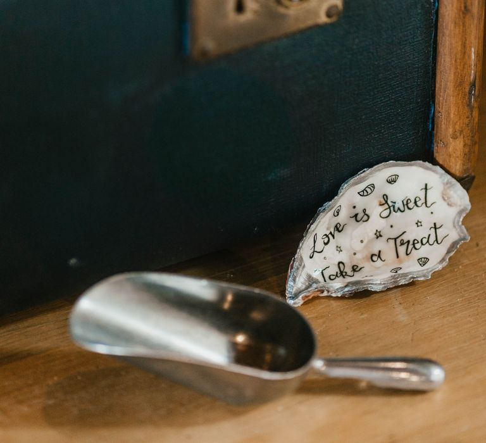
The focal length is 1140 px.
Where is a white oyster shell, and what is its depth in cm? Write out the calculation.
Position in the image: (381, 232)
Edge pixels: (287, 283), (462, 188)
Size in pixels = sqrt((462 - 287)**2 + (283 - 188)**2) = 199 px
Real size ~ 9.5 cm
Distance from the camera = focal length * real size / size in pixels = 1140 * 9.5 / 199 = 54.4 cm
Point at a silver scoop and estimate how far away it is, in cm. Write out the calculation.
Position in the image: (222, 338)
Edge pixels: (73, 308), (440, 384)
Size in pixels = sqrt((440 - 73)**2 + (384 - 308)**2) = 375 px
Real size ~ 16.1 cm
Distance from the camera = focal length * real size / size in pixels = 1140 * 16.1 / 375 = 48.9 cm
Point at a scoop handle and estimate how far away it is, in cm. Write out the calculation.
Position in the image: (385, 371)
Edge pixels: (312, 364), (444, 376)
Size in pixels = sqrt((444 - 312)**2 + (376 - 364)**2) = 133 px
Real size ~ 5.6 cm
Distance from the camera = focal length * real size / size in pixels = 1140 * 5.6 / 133 = 48.0 cm
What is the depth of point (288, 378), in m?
0.461
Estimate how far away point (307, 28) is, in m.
0.510
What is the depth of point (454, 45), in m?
0.542
